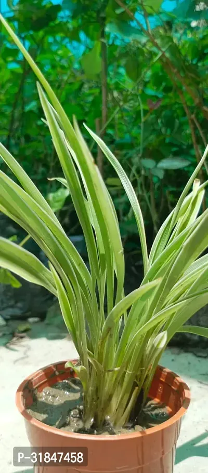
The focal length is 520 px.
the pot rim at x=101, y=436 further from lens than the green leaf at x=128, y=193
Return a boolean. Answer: False
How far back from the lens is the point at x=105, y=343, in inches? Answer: About 14.5 inches
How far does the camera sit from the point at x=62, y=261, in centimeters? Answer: About 34.5 centimeters
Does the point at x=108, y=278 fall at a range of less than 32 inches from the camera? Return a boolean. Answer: True
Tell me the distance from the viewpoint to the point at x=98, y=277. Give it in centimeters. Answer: About 38.1 centimeters
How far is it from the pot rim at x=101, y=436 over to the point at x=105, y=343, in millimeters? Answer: About 63 millimeters
